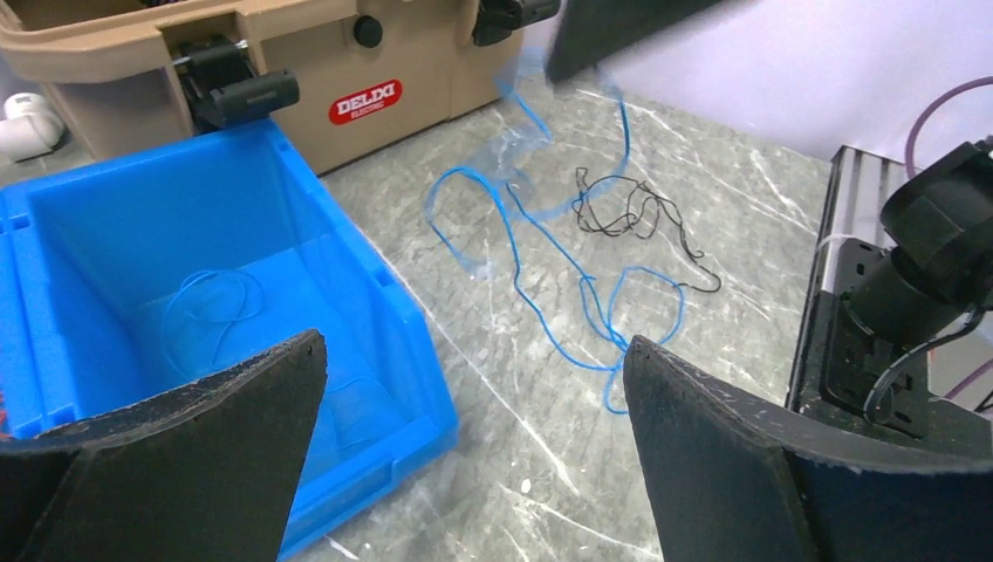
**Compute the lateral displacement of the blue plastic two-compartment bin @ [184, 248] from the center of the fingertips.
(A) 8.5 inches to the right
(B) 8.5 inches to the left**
B

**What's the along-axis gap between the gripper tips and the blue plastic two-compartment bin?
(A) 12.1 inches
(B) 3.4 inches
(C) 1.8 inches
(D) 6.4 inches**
D

